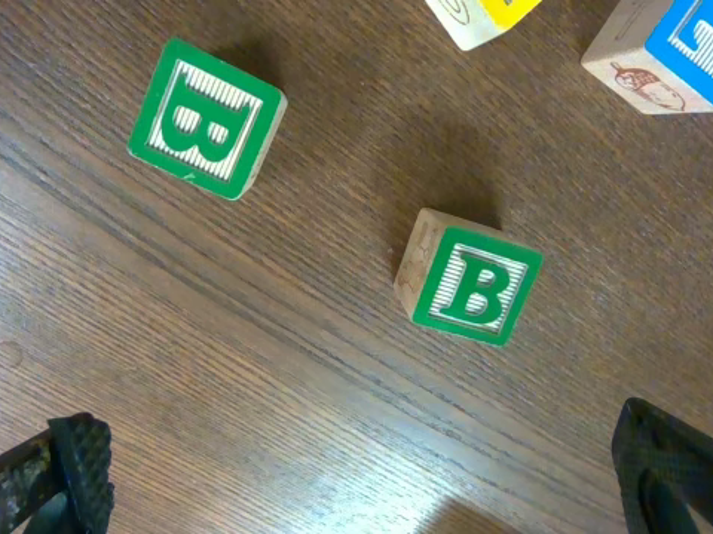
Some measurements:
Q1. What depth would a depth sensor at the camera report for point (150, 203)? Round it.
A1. 0.15 m

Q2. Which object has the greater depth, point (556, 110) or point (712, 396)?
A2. point (712, 396)

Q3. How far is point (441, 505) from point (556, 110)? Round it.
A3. 0.15 m

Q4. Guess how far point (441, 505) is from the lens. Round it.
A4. 0.19 m

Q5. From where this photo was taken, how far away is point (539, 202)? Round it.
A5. 0.16 m

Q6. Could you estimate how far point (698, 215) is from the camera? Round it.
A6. 0.17 m

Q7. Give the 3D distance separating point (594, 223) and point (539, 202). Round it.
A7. 0.02 m

